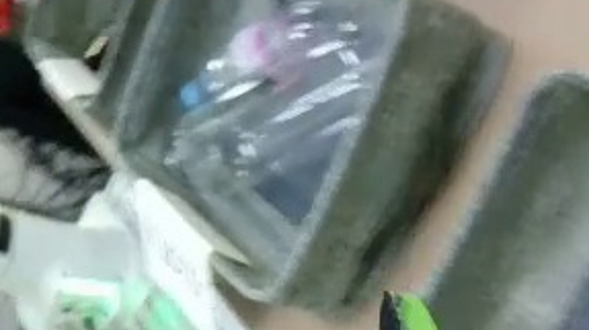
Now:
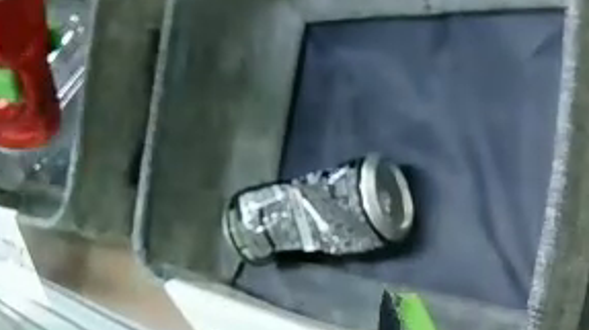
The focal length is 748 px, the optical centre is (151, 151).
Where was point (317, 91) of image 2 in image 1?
out of view
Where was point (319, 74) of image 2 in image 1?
out of view
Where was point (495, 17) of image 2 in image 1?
out of view
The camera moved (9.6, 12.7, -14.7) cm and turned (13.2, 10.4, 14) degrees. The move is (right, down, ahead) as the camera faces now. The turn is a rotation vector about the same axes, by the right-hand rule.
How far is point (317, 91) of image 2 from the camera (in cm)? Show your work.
Same point in image 1: out of view, so can't triangulate
Estimated depth ≈ 50.3 cm
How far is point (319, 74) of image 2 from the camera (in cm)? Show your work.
Same point in image 1: out of view, so can't triangulate
Estimated depth ≈ 50.3 cm
